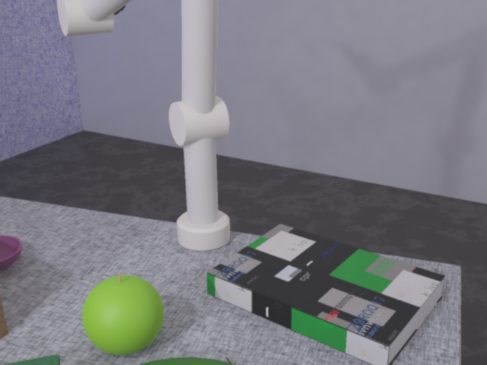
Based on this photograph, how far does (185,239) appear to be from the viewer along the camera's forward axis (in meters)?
0.798

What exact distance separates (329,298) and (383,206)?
94.27 inches

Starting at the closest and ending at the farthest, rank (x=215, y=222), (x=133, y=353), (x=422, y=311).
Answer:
(x=133, y=353)
(x=422, y=311)
(x=215, y=222)

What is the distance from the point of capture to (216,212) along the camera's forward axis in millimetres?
805

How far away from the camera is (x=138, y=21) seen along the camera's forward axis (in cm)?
365.8

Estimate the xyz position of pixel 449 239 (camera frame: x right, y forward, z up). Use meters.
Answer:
(0.934, 2.619, -0.257)

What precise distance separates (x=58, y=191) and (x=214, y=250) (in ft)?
8.470

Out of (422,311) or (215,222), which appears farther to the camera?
(215,222)

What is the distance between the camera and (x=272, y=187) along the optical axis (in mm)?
3199

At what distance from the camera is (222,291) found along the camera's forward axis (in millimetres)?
685

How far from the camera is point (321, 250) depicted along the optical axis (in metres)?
0.738

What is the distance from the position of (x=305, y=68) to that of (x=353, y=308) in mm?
2704

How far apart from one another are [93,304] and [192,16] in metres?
0.344

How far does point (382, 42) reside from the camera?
2.946 meters

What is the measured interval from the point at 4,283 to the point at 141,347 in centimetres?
25.1

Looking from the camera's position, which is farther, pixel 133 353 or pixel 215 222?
pixel 215 222

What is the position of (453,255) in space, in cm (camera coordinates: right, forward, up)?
(90.1, 248.0, -31.5)

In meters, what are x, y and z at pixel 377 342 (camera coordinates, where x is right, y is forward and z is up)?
(0.132, 0.569, -0.158)

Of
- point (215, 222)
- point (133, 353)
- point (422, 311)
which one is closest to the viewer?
point (133, 353)

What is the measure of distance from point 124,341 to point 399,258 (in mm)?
391

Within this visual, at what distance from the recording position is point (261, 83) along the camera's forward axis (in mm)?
3372

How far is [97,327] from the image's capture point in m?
0.565

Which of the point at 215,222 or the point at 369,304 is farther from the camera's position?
the point at 215,222
